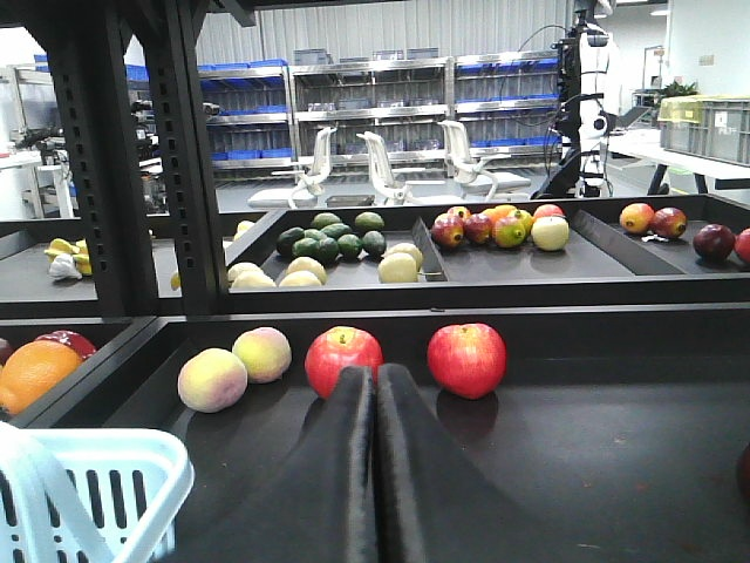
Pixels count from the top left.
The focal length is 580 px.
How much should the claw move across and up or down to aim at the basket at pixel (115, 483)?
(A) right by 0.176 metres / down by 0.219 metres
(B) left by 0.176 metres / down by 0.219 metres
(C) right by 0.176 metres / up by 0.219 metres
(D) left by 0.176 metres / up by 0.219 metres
B
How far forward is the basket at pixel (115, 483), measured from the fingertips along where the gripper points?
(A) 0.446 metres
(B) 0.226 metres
B
